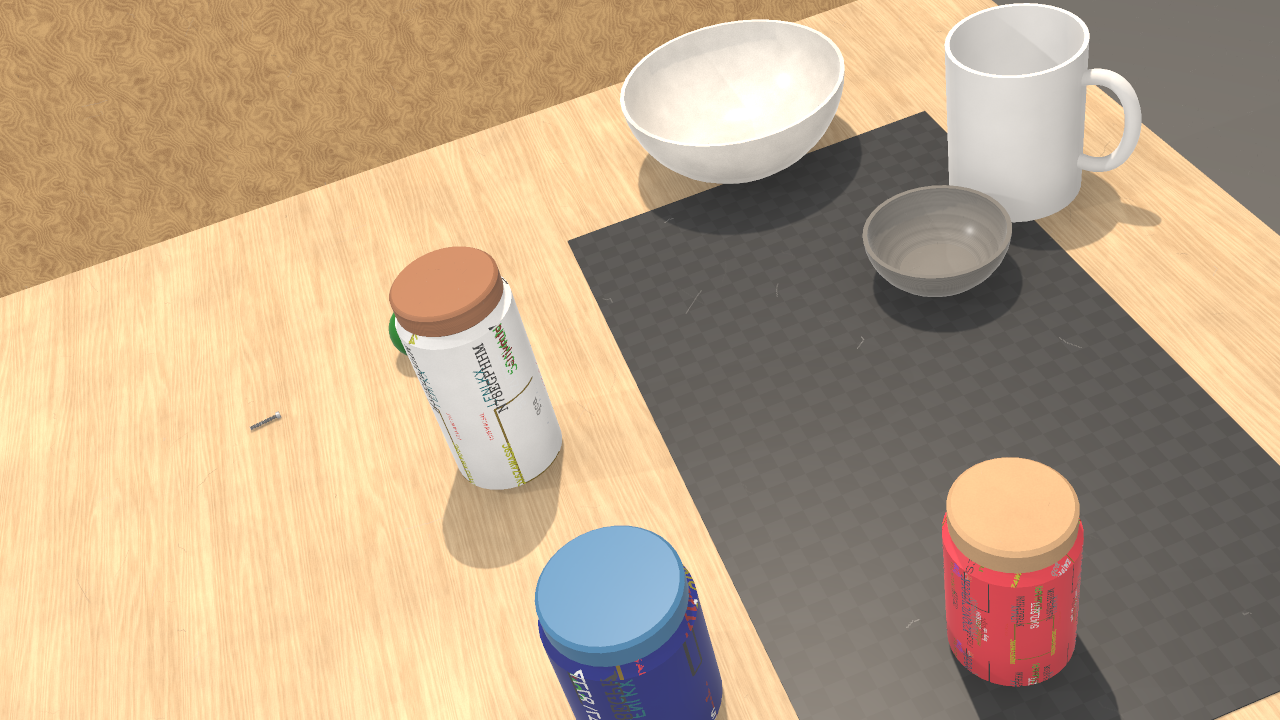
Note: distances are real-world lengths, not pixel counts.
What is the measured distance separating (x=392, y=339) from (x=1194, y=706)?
0.531 m

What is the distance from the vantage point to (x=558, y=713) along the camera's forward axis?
64.7 cm

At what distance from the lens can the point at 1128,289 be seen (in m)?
0.782

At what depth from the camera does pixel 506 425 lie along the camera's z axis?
0.723m

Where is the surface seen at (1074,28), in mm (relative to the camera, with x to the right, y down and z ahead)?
(279, -213, 806)

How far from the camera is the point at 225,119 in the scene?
112.2cm

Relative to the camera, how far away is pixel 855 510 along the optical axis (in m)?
0.701

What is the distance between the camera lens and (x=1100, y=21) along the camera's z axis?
2.558 m

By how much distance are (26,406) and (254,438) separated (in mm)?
203

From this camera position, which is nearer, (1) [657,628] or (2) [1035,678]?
(1) [657,628]

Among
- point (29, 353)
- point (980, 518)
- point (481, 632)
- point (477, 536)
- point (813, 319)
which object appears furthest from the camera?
point (29, 353)

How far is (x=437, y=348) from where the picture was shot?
0.677 meters

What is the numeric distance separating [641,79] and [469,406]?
0.365m

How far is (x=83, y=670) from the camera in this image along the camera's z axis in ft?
2.391

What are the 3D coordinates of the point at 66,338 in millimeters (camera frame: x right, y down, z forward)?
(-441, -17, 966)

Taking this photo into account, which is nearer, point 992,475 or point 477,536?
point 992,475

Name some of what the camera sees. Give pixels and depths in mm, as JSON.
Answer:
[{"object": "bowl", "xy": [735, 99], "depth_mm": 994}]

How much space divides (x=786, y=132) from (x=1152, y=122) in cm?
167.9
